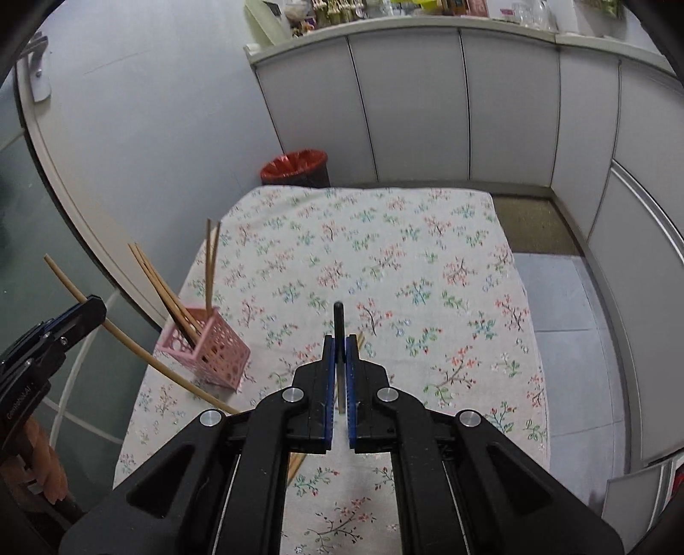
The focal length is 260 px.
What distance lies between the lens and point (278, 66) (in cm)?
75.4

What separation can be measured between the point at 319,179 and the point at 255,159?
267 mm

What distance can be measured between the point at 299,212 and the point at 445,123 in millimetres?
692

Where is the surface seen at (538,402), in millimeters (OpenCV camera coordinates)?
(223, 140, 211)

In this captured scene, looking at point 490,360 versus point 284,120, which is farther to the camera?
point 284,120

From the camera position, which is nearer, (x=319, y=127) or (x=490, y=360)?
(x=490, y=360)

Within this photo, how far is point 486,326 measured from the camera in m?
0.302

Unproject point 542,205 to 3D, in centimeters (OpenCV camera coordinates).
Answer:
(88.7, -32.5, 88.1)

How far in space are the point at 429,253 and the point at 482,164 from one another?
0.769 metres

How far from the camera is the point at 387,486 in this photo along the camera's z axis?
20.3 centimetres

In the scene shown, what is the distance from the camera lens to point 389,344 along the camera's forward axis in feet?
1.061

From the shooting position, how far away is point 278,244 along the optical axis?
514 mm

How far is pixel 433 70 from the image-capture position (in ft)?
2.170

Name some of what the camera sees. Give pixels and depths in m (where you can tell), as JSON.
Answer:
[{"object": "table", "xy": [428, 256], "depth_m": 0.406}, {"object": "pink basket", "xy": [210, 346], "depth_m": 0.280}, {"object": "black chopstick", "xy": [339, 318]}]

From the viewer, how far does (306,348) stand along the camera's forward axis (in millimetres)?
348

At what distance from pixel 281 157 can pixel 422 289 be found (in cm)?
87.7

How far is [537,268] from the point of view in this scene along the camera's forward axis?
0.691 metres

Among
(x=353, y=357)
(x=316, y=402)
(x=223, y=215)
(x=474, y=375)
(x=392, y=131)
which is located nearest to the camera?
(x=316, y=402)
